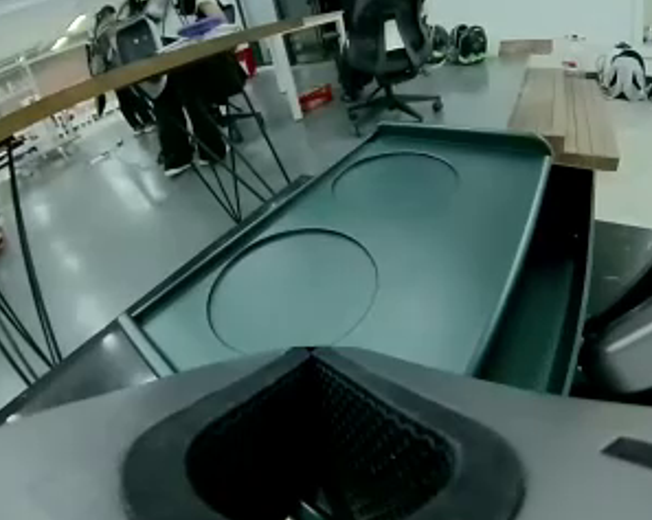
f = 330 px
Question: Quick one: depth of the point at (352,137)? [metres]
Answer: 1.975 m

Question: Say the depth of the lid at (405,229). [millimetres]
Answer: 170 mm

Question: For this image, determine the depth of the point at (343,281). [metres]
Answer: 0.153 m

